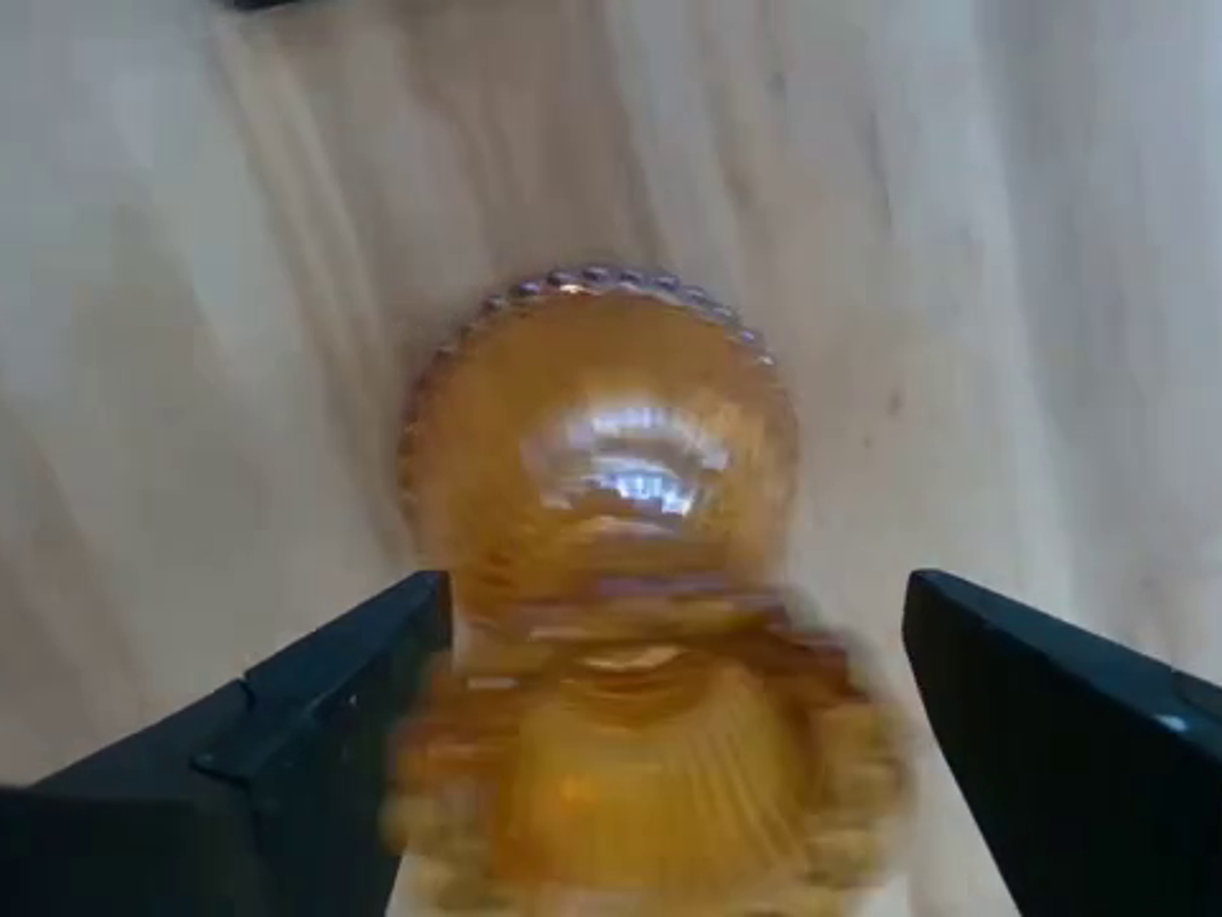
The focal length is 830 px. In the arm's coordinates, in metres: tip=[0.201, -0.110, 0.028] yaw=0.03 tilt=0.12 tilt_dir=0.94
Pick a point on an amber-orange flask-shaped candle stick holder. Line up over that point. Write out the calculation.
Amber-orange flask-shaped candle stick holder: at (647, 765)
Going straight down, the gripper lands at: (695, 601)
Error right in the picture ≈ -0.008 m
Error up in the picture ≈ -0.008 m
Picture right, in the arm's axes = (cos(yaw), sin(yaw)) = (cos(0.03), sin(0.03)) = (1.000, 0.030)
Picture up, in the arm's axes = (-sin(yaw), cos(yaw)) = (-0.030, 1.000)
Move = error right × picture right + error up × picture up = -0.008 × (1.000, 0.030) + (-0.008) × (-0.030, 1.000) = (-0.008, -0.008) m
New position = tip + move = (0.201, -0.110) + (-0.008, -0.008) = (0.193, -0.118) m
Length of the move = √((-0.008)² + (-0.008)²) = 0.011 m
Lined up to begin with (within 0.02 m)? 0.011 < 0.02, so yes
